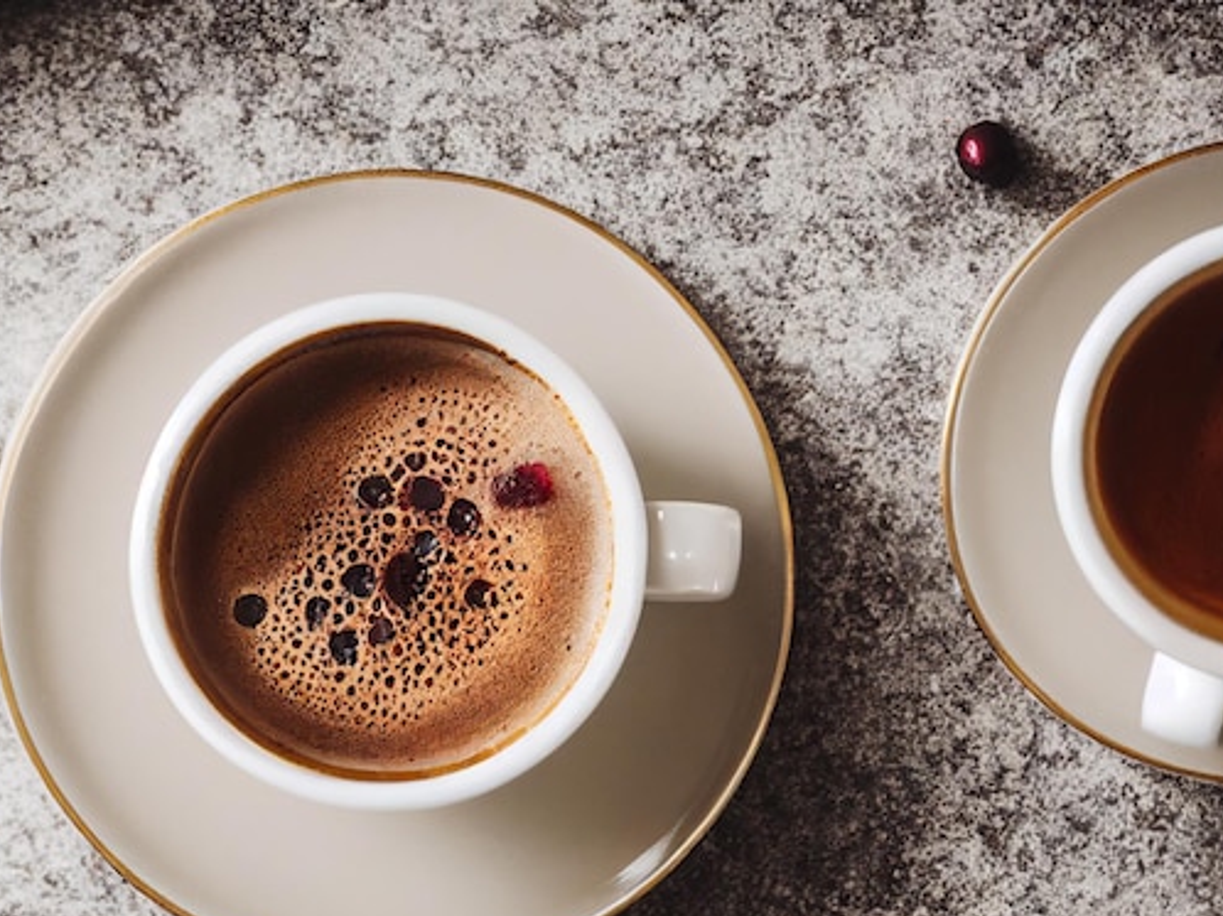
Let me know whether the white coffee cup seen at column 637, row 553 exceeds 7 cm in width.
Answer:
Yes.
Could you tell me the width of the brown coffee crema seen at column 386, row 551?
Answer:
8.1 cm, roughly.
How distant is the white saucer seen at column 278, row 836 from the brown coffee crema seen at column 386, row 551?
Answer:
Around 6.4 cm, point to point.
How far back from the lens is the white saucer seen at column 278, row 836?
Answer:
The camera is 48.2 cm from the white saucer seen at column 278, row 836.
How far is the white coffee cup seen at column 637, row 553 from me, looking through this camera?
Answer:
That's 44.2 cm.
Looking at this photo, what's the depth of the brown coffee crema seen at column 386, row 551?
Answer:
45.9 cm.
